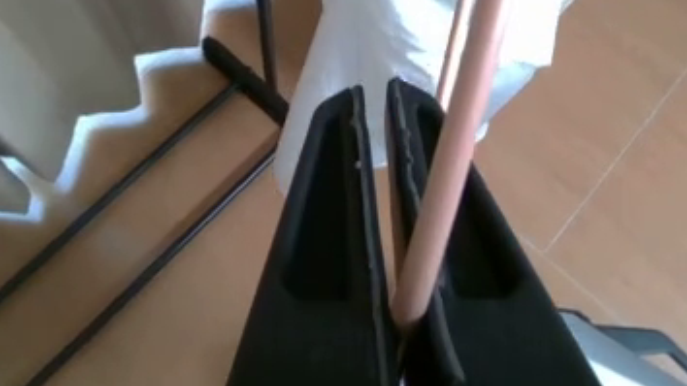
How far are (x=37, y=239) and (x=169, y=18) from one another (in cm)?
46.9

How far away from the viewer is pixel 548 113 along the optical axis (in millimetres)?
1266

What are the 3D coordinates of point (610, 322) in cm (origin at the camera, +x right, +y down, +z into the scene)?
(46.9, 22.7, 113.3)

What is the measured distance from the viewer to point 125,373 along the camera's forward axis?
1.06 m

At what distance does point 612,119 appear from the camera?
1269mm

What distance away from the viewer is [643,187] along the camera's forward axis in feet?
4.01

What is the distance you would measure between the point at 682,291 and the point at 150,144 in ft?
3.35

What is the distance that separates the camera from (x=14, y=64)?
0.92m

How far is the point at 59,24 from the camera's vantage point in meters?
0.90

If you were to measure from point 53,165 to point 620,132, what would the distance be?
3.578 feet

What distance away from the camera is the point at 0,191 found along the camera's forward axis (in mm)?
1045

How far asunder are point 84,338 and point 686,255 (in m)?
1.09

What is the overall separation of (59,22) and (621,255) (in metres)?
1.04

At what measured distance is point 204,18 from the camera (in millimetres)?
1260

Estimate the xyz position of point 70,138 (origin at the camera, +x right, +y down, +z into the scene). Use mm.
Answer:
(-518, -104, 1167)

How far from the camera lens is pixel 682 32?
52.92 inches

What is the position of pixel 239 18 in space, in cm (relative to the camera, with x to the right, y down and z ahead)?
(-22.0, -36.8, 128.5)

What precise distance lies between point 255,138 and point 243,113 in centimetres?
6.0
